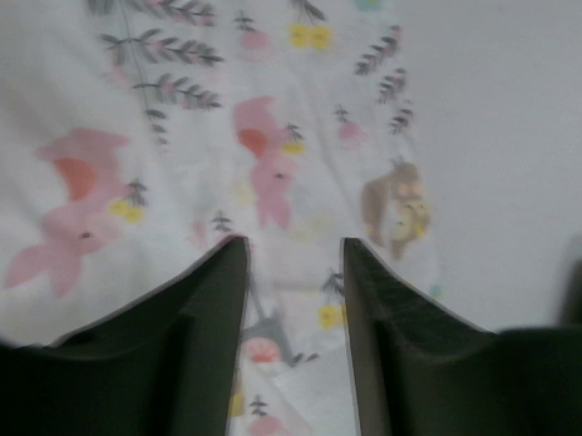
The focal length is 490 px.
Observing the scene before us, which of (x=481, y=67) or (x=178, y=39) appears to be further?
(x=481, y=67)

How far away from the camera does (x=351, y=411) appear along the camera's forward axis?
0.328 m

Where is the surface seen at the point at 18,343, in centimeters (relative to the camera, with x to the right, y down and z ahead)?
(-12.3, 5.7, 22.8)

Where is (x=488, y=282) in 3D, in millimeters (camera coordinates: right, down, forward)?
(156, 51, 382)

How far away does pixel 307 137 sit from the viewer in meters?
0.290

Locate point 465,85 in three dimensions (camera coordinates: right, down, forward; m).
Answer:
(0.130, -0.098, 0.352)

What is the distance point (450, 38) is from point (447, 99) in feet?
0.146

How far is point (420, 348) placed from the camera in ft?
0.213

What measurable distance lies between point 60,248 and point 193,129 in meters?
0.086

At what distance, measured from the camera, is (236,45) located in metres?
0.264

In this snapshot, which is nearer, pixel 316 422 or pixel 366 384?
pixel 366 384

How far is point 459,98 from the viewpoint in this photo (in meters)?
0.350

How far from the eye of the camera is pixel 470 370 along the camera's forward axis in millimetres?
41

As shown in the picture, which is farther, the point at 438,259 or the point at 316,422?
the point at 438,259

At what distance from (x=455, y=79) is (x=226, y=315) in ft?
0.961

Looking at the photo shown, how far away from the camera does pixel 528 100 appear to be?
0.389 metres

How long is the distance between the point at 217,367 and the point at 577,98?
1.443ft

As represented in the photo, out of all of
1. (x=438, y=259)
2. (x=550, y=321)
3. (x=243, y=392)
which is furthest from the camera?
(x=550, y=321)

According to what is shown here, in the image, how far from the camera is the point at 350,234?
0.312 metres

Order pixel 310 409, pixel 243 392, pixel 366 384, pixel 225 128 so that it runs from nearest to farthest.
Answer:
pixel 366 384, pixel 225 128, pixel 243 392, pixel 310 409

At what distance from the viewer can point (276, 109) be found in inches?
10.96

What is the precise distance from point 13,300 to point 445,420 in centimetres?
22.6

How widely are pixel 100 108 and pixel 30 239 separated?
6.8 cm
